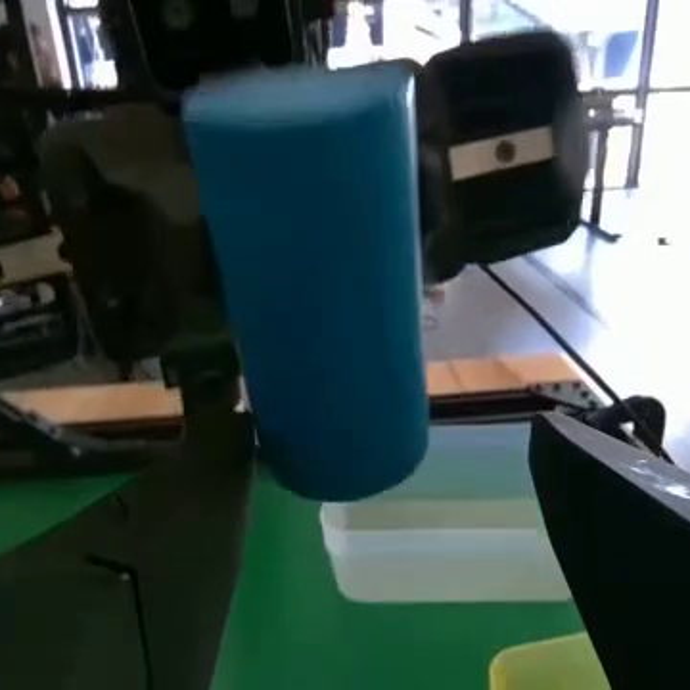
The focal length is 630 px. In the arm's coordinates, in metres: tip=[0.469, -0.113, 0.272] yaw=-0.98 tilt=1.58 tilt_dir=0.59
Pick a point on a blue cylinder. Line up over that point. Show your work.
Blue cylinder: pixel (299, 131)
Going straight down, the gripper lands: below the picture
Error right in the picture ≈ -0.015 m
Error up in the picture ≈ -0.019 m, ignoring height (the point only appears above the landing spot because of the viewpoint)
Picture right, in the arm's axes = (cos(yaw), sin(yaw)) = (cos(-0.98), sin(-0.98)) = (0.557, -0.830)
Picture up, in the arm's axes = (-sin(yaw), cos(yaw)) = (0.830, 0.557)
Move = error right * picture right + error up * picture up = -0.015 * (0.557, -0.830) + (-0.019) * (0.830, 0.557) = (-0.024, 0.002) m
New position = tip + move = (0.469, -0.113) + (-0.024, 0.002) = (0.445, -0.111) m
Length of the move = sqrt((-0.024)^2 + 0.002^2) = 0.024 m
Already lined up (within 0.02 m)? 0.024 >= 0.02, so no
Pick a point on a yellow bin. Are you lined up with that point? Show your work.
Yellow bin: pixel (554, 664)
Going straight down, the gripper lands: below the picture
Error right in the picture ≈ 0.087 m
Error up in the picture ≈ 0.138 m
Picture right, in the arm's axes = (cos(yaw), sin(yaw)) = (cos(-0.98), sin(-0.98)) = (0.557, -0.830)
Picture up, in the arm's axes = (-sin(yaw), cos(yaw)) = (0.830, 0.557)
Move = error right * picture right + error up * picture up = 0.087 * (0.557, -0.830) + 0.138 * (0.830, 0.557) = (0.163, 0.005) m
New position = tip + move = (0.469, -0.113) + (0.163, 0.005) = (0.632, -0.108) m
Length of the move = sqrt(0.163^2 + 0.005^2) = 0.163 m
Lined up (within 0.02 m)? 0.163 >= 0.02, so no
